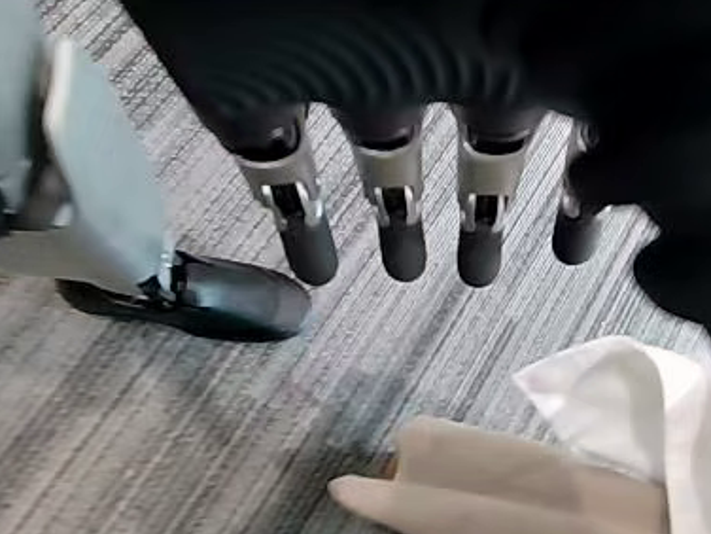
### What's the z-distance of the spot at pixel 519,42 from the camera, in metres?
It's 0.063 m away.

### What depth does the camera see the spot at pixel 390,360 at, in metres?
0.514 m or so.

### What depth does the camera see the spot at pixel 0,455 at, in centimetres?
That's 45.9 cm.

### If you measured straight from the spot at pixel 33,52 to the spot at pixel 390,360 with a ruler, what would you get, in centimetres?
Estimated: 38.5 cm.

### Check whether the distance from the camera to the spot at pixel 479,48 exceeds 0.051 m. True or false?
true

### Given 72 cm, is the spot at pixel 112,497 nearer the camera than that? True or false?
true

